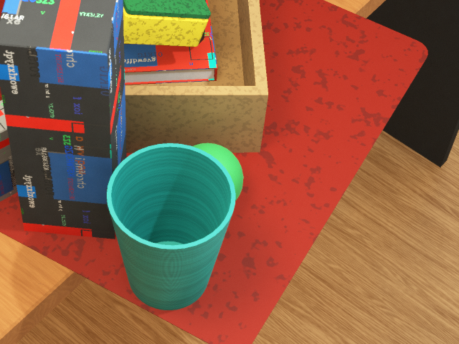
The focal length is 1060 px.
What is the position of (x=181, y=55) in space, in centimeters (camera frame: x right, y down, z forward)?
(-4.2, -10.2, 92.9)

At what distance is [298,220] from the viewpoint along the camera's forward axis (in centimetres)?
85.9

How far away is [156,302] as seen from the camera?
793 mm

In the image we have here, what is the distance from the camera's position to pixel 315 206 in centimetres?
86.8

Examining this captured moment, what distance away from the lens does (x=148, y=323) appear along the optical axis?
1.524 metres

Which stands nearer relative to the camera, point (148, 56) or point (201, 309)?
point (201, 309)

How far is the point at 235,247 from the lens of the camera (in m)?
0.840

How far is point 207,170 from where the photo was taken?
0.763 meters

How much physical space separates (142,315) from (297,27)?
670 mm

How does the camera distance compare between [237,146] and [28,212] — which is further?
[237,146]

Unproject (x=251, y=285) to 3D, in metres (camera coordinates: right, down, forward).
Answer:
(0.017, 0.088, 0.821)

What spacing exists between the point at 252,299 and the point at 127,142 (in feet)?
0.561

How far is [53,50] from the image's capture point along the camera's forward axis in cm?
66.4

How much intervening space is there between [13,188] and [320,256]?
32.65 inches

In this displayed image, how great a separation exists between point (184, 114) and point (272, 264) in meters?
0.138

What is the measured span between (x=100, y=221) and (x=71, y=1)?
0.647ft

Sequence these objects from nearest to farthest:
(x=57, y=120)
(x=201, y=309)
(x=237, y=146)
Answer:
(x=57, y=120), (x=201, y=309), (x=237, y=146)

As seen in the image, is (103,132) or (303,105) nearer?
(103,132)

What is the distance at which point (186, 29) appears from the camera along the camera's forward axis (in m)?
0.869

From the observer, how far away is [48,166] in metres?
0.764

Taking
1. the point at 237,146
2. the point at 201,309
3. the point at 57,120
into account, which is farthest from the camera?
the point at 237,146

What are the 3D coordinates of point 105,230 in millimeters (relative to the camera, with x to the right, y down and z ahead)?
(-97, 45, 827)

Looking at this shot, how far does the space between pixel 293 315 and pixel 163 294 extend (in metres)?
0.793
